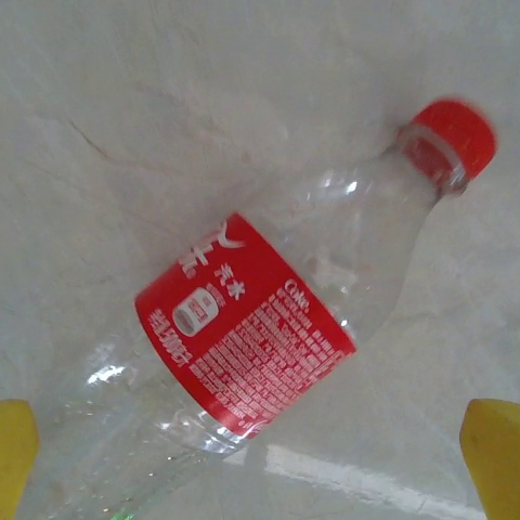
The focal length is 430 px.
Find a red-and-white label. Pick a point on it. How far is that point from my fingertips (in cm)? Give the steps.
Where the fingertips would meet: at (248, 422), depth ≈ 9.3 cm
Red-and-white label: at (233, 322), depth ≈ 12.0 cm
Forward = object depth - fingertip depth = 12.0 - 9.3 = 2.7 cm
Right of the fingertips ≈ -0.4 cm
Down from the fingertips ≈ -1.8 cm
Distance = √(forward² + right² + down²) = √(2.7² + (-0.4)² + (-1.8)²) = 3.3 cm
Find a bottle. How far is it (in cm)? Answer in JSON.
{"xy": [274, 298], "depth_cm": 11.9}
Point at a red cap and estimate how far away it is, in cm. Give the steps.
Pixel: (457, 121)
Opposite edges: (433, 103), (489, 161)
Size in the image = √((489 - 433)² + (161 - 103)²) = 81 px
Real size ≈ 2.7 cm
Distance = focal length · real size / size in the image = 430 · 2.7 / 81 = 14.3 cm
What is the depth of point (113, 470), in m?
0.19
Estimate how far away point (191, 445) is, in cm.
18.5
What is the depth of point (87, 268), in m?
0.18
